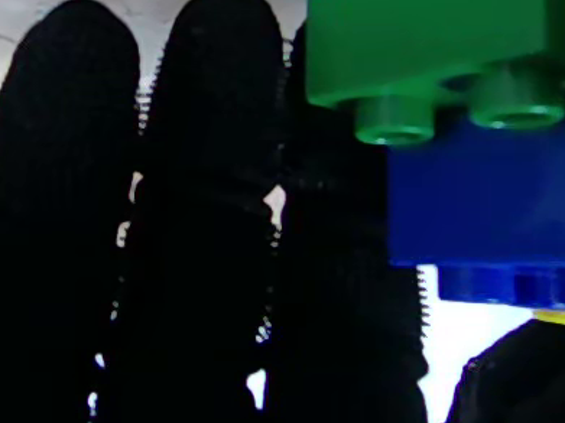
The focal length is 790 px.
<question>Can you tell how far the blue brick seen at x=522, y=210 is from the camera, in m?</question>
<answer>roughly 0.100m</answer>
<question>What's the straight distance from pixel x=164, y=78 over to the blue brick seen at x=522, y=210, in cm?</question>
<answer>roughly 4.6cm</answer>
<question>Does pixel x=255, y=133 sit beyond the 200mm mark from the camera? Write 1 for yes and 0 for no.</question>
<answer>0</answer>
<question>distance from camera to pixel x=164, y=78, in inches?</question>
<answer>roughly 4.0in</answer>
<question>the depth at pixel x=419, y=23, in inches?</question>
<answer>roughly 3.6in</answer>
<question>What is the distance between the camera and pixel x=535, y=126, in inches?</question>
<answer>roughly 3.7in</answer>
